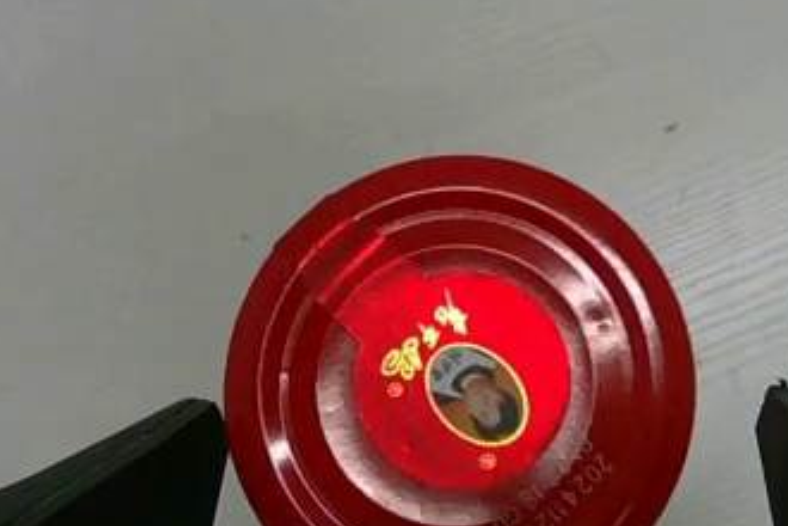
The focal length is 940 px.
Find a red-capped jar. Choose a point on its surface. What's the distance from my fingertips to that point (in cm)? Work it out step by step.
Where the fingertips would meet: at (488, 417), depth ≈ 14.9 cm
Red-capped jar: at (459, 381), depth ≈ 13.0 cm
Forward = object depth - fingertip depth = 13.0 - 14.9 = -1.9 cm
Right of the fingertips ≈ -0.3 cm
Down from the fingertips ≈ -0.7 cm
Straight-line distance = sqrt(forward^2 + right^2 + down^2) = sqrt((-1.9)^2 + (-0.3)^2 + (-0.7)^2) = 2.0 cm
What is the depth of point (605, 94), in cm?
27.5
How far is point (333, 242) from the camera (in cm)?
13.3
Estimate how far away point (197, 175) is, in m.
0.278
